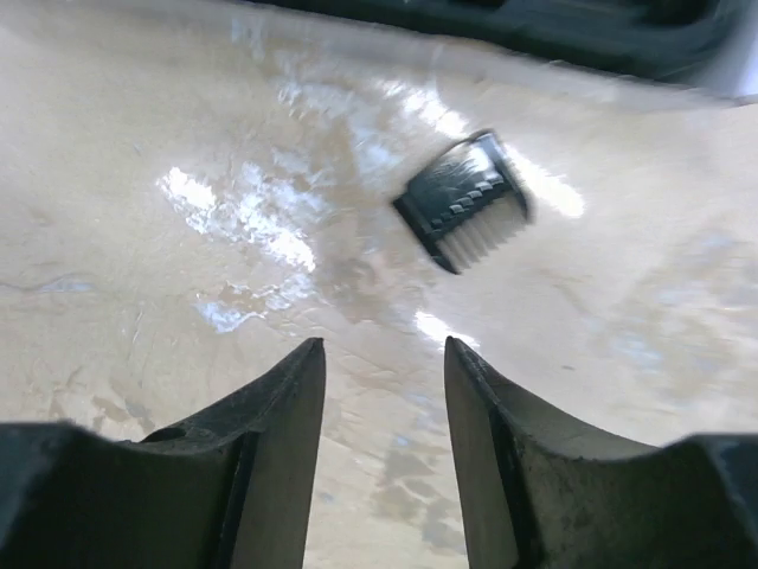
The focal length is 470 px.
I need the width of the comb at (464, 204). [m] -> Around 0.048 metres across.
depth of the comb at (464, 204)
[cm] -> Maybe 19.8 centimetres.
